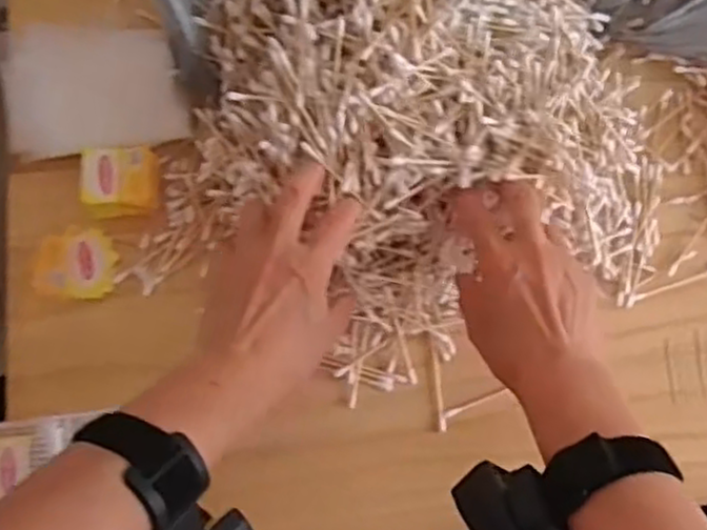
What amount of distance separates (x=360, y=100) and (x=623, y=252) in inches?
8.95

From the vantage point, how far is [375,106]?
1.594ft

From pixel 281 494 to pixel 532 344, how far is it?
19.2 cm

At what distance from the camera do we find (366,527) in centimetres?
48.9

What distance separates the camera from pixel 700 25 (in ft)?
1.903

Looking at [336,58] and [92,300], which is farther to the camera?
[92,300]

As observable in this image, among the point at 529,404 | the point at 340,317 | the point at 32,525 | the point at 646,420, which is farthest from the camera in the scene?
the point at 646,420

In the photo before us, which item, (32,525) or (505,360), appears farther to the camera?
(505,360)

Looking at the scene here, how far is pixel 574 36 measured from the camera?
1.840ft

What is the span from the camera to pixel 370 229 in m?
0.490

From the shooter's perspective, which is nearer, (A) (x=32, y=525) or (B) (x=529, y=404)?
(A) (x=32, y=525)

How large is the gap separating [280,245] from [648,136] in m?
0.317

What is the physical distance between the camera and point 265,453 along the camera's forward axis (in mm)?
505

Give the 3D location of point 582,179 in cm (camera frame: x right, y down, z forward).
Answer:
(15.4, -5.8, 51.6)

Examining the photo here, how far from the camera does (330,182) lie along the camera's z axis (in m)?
0.492

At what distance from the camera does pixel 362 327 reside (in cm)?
53.6

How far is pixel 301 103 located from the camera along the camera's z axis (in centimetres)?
48.8

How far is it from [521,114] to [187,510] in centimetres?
32.7

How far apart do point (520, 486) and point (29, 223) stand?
0.389m

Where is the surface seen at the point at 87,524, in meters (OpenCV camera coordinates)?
(-0.110, 0.108, 0.319)

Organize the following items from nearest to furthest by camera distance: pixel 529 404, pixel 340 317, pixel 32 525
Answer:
pixel 32 525, pixel 529 404, pixel 340 317

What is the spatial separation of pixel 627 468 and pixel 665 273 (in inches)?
9.89

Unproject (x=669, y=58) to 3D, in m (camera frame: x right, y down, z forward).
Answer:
(0.246, -0.161, 0.594)
